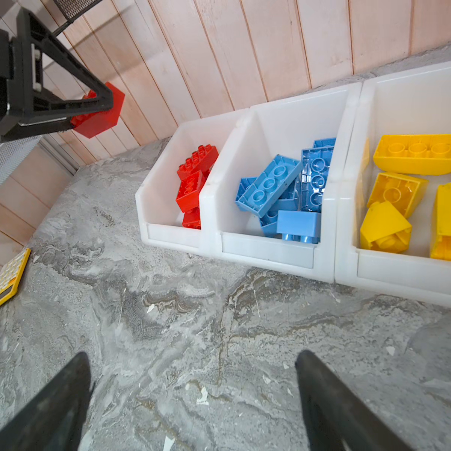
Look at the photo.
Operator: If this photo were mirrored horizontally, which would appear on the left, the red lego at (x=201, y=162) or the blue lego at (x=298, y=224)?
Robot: the blue lego
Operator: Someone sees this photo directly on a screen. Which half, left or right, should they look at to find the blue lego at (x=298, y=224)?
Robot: right
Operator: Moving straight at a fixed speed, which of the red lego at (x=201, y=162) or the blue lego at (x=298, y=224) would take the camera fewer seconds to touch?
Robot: the blue lego
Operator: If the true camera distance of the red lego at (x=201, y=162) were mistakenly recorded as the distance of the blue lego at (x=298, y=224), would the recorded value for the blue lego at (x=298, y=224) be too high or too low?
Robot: too high
